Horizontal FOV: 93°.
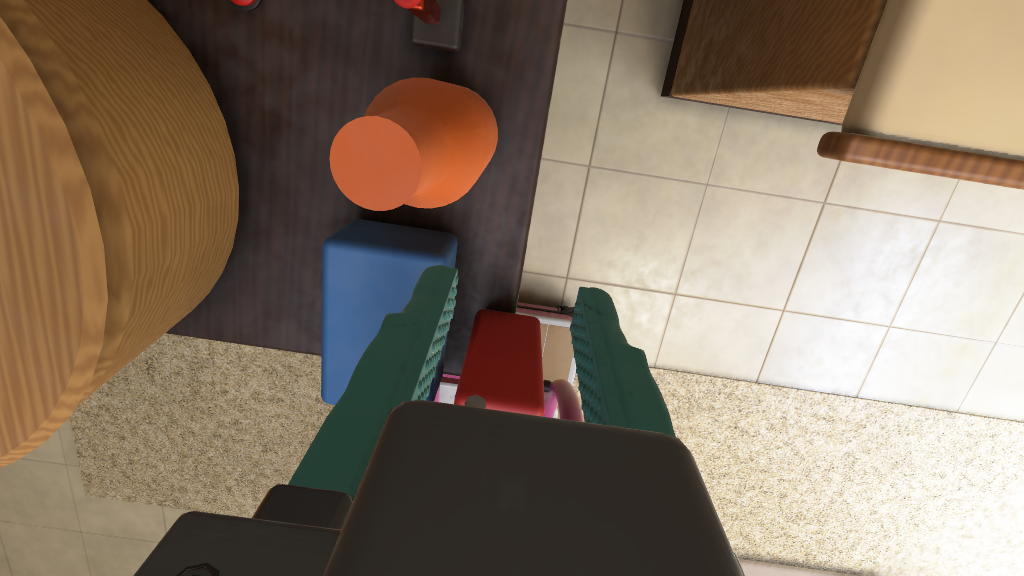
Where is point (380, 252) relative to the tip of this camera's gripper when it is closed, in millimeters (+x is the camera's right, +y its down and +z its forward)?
(-146, -43, 368)

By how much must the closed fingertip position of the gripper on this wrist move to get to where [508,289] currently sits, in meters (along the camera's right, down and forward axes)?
(-0.006, -0.002, 0.495)

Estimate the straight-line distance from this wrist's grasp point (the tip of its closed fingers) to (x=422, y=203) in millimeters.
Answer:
284

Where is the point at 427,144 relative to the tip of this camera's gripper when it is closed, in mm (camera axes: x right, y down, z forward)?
(-56, -97, 150)

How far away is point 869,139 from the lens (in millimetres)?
527

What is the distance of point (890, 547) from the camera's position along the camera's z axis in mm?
1928

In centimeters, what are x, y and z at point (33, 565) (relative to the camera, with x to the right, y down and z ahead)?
(-209.4, 121.5, 213.8)

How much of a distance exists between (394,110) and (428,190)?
6.2 cm

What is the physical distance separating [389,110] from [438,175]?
5.6 cm

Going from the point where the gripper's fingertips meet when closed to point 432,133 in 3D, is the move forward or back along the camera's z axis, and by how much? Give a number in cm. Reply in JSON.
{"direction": "forward", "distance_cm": 17.0}

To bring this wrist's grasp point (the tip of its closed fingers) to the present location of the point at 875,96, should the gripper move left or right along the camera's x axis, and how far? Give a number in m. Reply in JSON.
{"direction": "right", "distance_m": 0.391}

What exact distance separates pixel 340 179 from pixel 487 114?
24.9cm

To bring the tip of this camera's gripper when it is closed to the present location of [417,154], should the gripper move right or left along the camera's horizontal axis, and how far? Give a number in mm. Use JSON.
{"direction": "left", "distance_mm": 58}

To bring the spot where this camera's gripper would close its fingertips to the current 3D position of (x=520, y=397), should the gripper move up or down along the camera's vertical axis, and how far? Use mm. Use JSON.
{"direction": "down", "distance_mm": 104}

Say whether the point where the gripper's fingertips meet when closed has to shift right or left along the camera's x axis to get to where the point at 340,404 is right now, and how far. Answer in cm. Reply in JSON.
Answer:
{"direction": "left", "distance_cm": 3.4}

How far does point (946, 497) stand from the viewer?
1.833 metres

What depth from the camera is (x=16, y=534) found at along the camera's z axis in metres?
2.075

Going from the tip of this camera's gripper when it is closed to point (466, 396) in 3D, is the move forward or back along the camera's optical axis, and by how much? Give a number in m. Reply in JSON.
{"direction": "forward", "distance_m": 0.304}

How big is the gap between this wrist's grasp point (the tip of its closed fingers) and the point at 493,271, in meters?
0.488

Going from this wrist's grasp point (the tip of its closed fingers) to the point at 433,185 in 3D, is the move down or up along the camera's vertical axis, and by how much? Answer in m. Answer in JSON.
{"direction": "up", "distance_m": 0.080}
